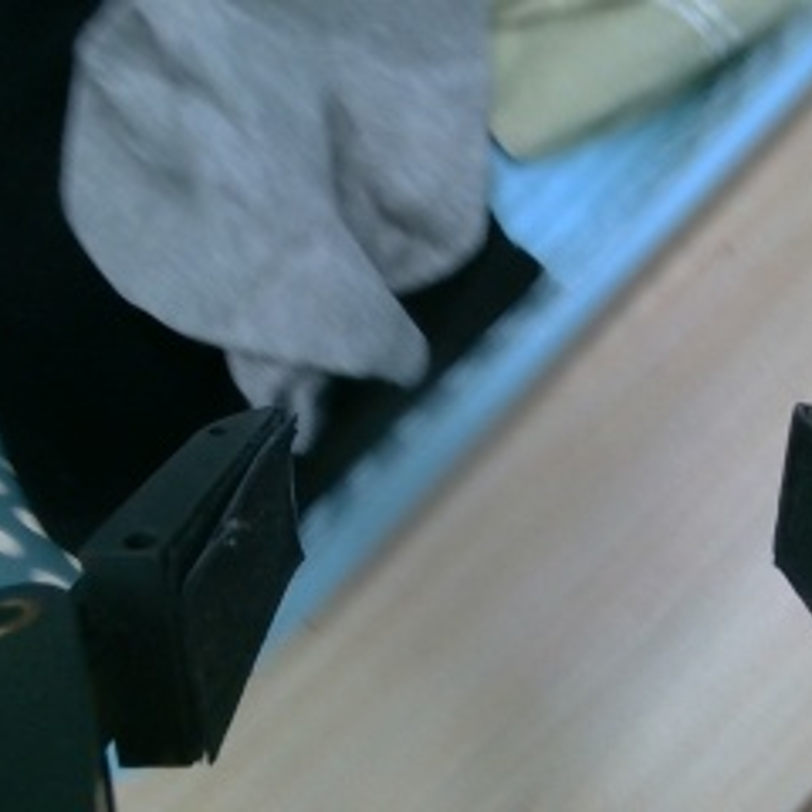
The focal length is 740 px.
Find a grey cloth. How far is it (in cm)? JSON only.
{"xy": [275, 137], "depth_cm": 17.0}
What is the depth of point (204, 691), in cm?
7.1
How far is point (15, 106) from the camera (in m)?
0.18
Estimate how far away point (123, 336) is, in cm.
19.5
